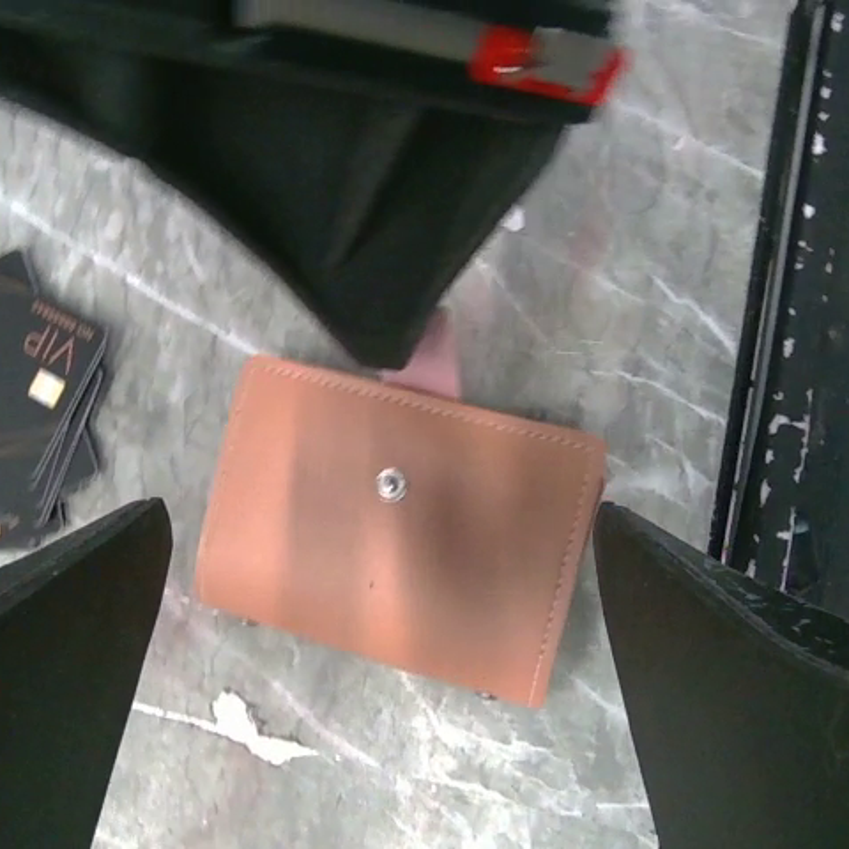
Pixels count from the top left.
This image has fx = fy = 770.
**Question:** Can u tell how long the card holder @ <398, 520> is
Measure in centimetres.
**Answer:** In the real world, the longest dimension of the card holder @ <398, 520> is about 10.4 cm.

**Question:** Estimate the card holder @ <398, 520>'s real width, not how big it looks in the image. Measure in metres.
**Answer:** Measured across, the card holder @ <398, 520> comes to 0.073 m.

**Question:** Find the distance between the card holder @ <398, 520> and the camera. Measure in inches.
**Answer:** In camera coordinates, the card holder @ <398, 520> has a depth of 8.2 in.

